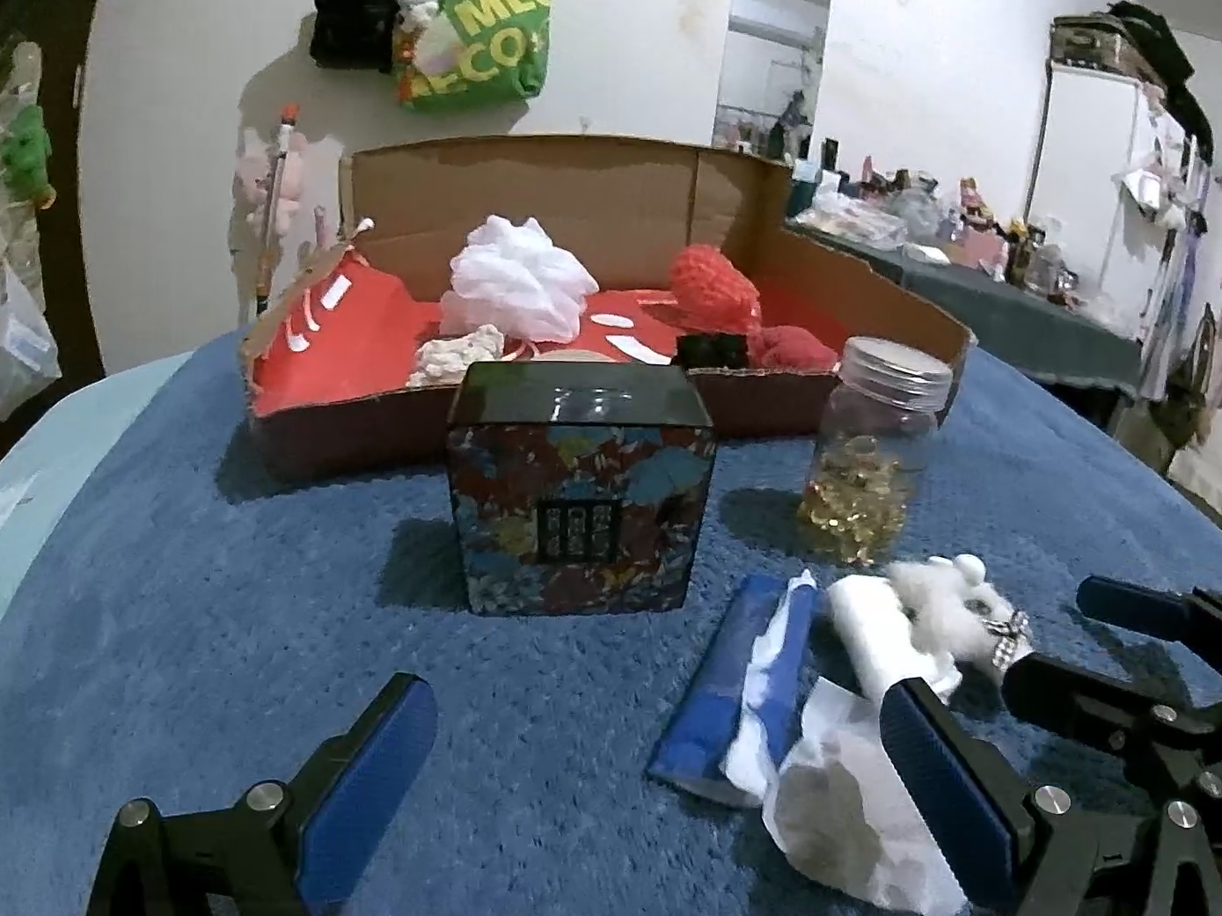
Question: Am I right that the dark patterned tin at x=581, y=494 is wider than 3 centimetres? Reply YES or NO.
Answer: YES.

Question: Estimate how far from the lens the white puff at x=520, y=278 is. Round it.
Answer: 0.28 metres.

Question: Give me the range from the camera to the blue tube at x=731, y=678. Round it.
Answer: 0.13 metres.

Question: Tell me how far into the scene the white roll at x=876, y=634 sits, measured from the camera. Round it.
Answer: 0.14 metres.

